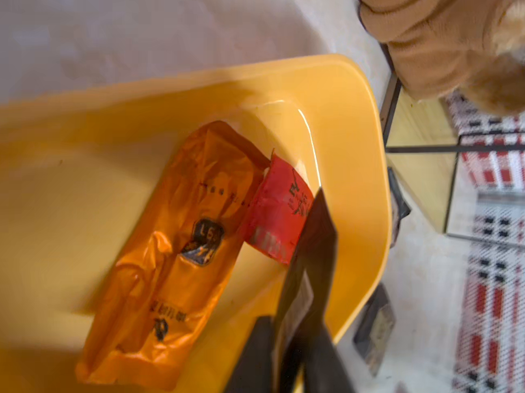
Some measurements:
Which way, left or right, should the robot turn its wrist to bring the shallow yellow plastic tub at [22, 186] to the middle of the picture?
left
If the goal is to get the shallow yellow plastic tub at [22, 186] farther from the photo's vertical midline, should I tap its right or left side?
right
